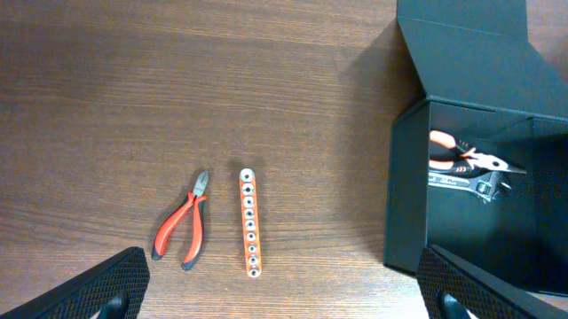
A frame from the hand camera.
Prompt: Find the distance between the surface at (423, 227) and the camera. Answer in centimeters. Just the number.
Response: 28.0

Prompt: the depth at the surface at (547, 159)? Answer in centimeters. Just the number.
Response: 36.6

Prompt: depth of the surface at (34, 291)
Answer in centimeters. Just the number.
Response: 30.5

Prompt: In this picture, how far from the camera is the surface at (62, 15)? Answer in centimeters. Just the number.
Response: 37.7

